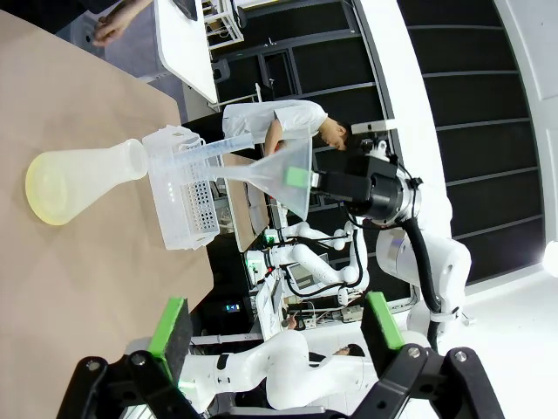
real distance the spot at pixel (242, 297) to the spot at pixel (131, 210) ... 2.2 m
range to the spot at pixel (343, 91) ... 4.5 m
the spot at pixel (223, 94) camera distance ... 4.7 m
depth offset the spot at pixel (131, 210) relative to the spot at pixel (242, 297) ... -2.1 m
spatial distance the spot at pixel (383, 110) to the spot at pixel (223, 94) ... 2.5 m
